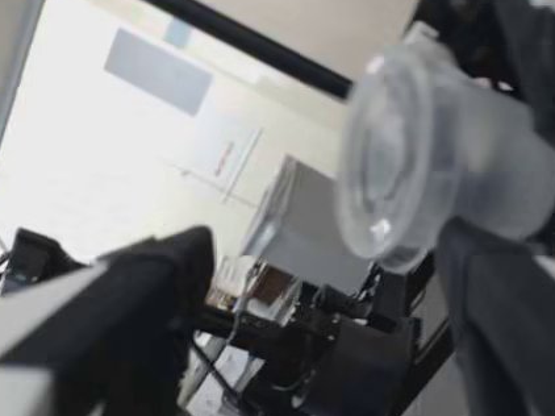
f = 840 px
Question: Check which of the spot at [304, 57] and the spot at [133, 159] is farther from the camera.
Answer: spot at [133, 159]

Question: Checking: how far is the spot at [226, 83] from my camera right now, in centimetres?
Answer: 377

Question: What's the length of the vector from the spot at [304, 57] to the spot at [144, 84], in centimetres?
Answer: 311

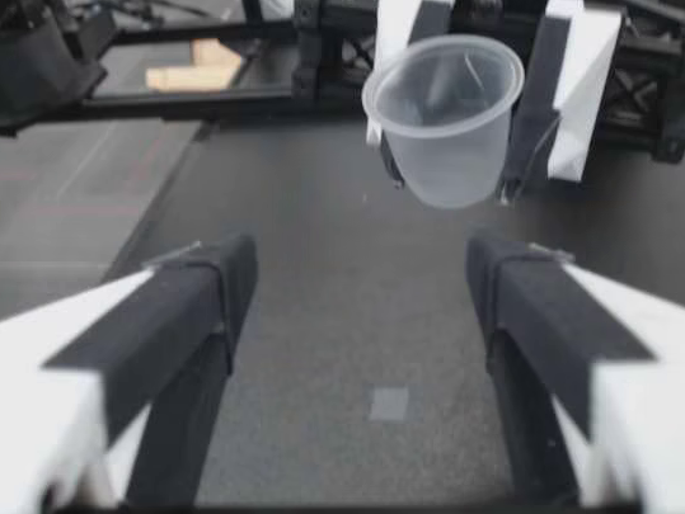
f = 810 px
Question: Check which of the spot at [292, 413] and the spot at [315, 197] is farther from the camera.
Answer: spot at [315, 197]

Question: Checking: how far is the spot at [263, 199] from my camera right now, in centimetres?
Answer: 61

Question: What's the length of the vector from the spot at [315, 197] to the spot at [18, 235], in centimetres?
Answer: 176

